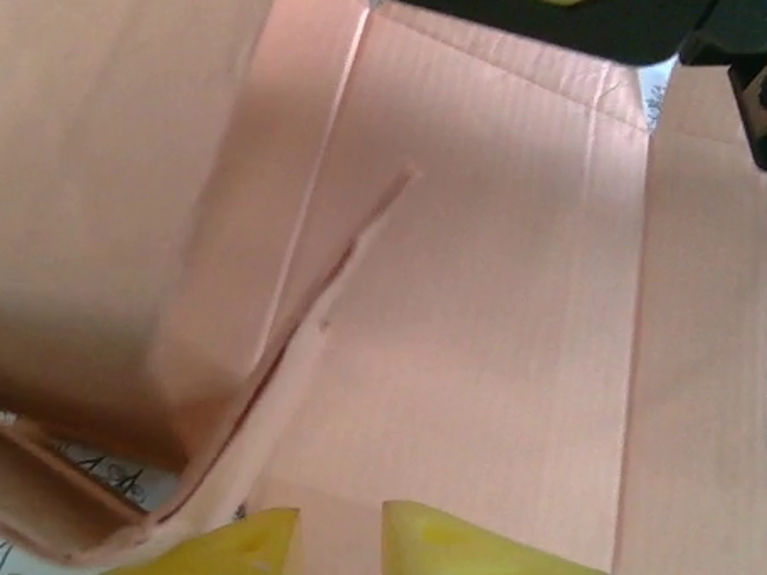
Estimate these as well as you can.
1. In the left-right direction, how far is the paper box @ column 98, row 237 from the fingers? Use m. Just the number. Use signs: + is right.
-0.019
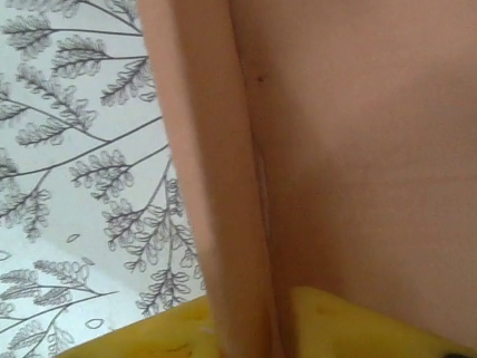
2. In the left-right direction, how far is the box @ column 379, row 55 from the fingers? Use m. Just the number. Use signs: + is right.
+0.024
